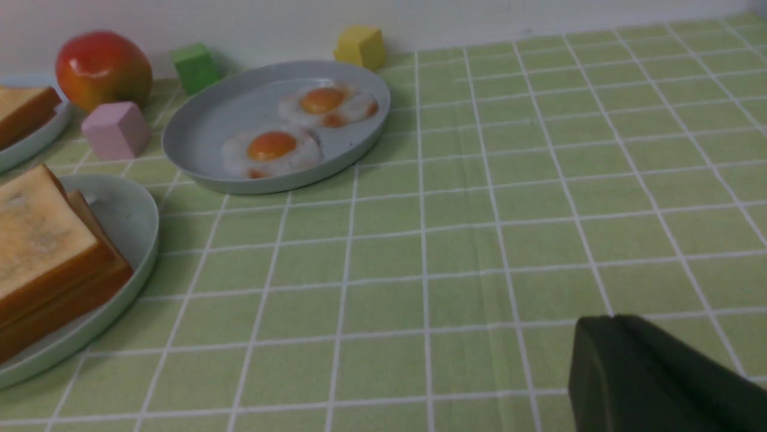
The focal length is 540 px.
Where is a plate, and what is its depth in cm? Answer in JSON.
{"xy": [232, 108], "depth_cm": 49.4}
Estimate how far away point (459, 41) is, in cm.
54.7
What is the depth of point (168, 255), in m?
0.360
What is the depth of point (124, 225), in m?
0.388
